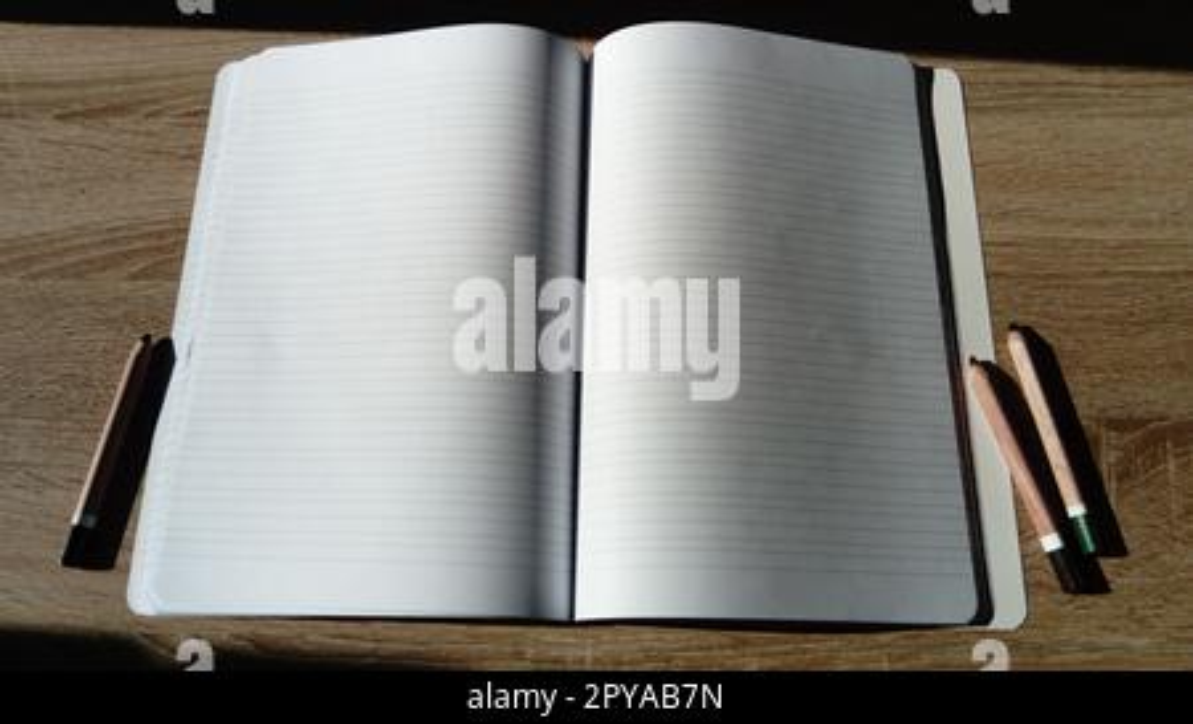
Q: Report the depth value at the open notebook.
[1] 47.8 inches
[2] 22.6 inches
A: [2] 22.6 inches
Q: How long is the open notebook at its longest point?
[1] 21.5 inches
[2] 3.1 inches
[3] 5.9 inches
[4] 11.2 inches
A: [4] 11.2 inches
